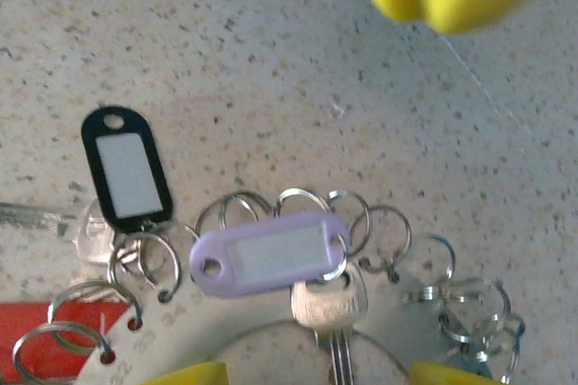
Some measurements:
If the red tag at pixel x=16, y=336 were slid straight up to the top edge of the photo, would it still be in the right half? no
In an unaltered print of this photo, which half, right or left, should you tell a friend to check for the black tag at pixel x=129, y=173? left
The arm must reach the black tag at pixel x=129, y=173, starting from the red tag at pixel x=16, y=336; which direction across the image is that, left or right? right
